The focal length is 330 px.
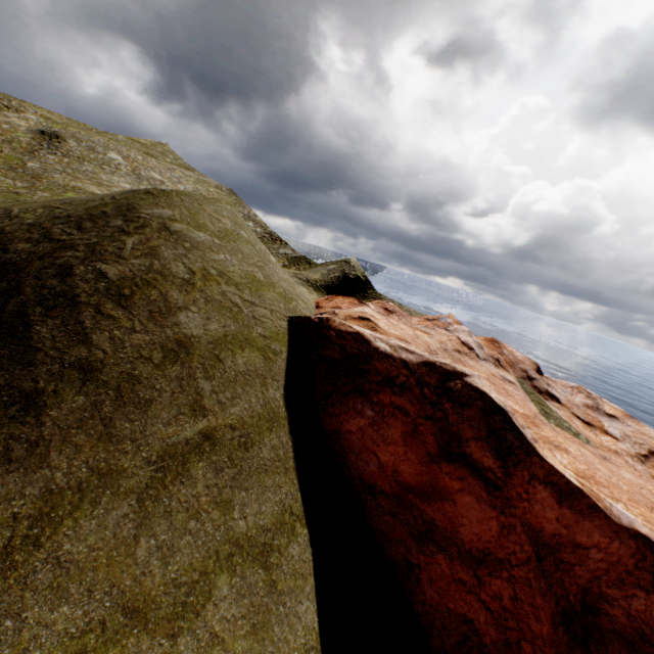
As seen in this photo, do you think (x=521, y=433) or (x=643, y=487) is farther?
(x=643, y=487)

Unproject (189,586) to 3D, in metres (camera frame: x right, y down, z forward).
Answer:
(-3.93, 7.41, 9.35)

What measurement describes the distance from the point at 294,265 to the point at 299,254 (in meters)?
3.03

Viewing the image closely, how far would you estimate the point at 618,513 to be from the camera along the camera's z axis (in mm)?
12172

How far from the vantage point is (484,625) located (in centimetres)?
1172

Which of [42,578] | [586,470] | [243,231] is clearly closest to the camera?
[42,578]

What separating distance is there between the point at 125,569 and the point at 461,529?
38.3 ft

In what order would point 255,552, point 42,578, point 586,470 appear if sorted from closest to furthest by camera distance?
point 42,578 < point 255,552 < point 586,470

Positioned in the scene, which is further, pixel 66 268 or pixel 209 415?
pixel 66 268

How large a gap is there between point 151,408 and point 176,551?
4484 millimetres

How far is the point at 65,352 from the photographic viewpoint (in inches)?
438

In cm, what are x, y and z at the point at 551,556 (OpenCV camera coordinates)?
(836, 855, 1219)

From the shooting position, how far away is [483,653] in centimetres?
1146

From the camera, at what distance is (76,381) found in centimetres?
1074

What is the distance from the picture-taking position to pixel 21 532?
830 centimetres

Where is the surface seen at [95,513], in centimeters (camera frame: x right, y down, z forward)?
(-650, 524, 918)

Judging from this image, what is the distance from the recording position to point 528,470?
41.4 feet

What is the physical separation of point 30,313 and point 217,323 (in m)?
6.39

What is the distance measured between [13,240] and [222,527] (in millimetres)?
15082

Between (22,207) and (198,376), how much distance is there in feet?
50.3

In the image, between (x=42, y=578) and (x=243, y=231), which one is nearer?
(x=42, y=578)

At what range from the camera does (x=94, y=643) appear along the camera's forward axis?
25.5 feet

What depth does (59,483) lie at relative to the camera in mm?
9156
